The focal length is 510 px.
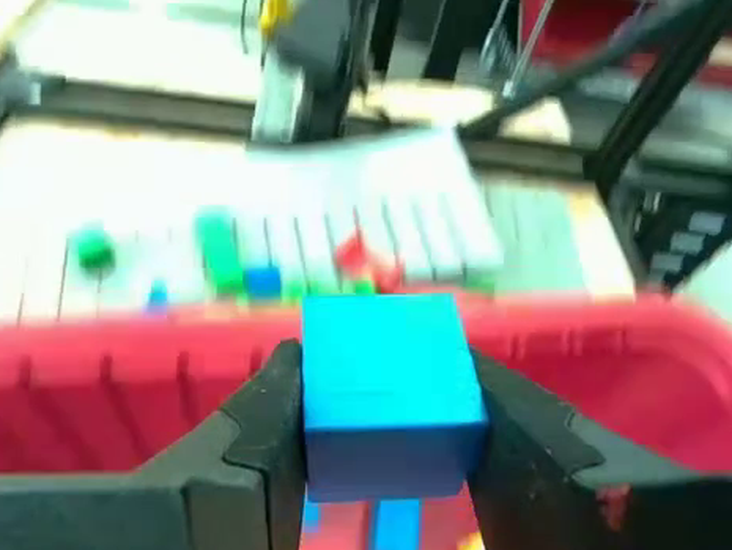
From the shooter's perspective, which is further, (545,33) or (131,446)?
(545,33)

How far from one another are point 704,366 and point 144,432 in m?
0.298

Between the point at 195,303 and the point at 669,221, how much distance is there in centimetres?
63.0

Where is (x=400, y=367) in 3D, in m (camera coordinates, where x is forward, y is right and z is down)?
(0.091, 0.006, 0.017)

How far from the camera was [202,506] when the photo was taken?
0.036m

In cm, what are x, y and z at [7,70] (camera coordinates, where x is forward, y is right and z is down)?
(60.3, -44.6, -25.5)

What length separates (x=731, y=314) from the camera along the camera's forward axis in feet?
5.777

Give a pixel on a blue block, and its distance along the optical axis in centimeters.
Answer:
(389, 382), 8.9 centimeters

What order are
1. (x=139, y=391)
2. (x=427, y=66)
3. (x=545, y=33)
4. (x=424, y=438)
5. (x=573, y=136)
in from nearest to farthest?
(x=424, y=438), (x=139, y=391), (x=573, y=136), (x=427, y=66), (x=545, y=33)

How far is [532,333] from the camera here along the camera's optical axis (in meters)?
0.266

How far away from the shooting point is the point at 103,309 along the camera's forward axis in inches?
17.31

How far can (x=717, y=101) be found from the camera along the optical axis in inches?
93.03

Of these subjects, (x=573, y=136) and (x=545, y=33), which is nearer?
(x=573, y=136)

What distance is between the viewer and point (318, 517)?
371mm

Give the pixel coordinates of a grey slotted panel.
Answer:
(406, 188)

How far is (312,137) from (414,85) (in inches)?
8.85

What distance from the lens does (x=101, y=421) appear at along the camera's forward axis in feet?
0.823

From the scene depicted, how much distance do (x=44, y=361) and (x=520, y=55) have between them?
7.499ft

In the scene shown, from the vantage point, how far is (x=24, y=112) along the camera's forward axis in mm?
571
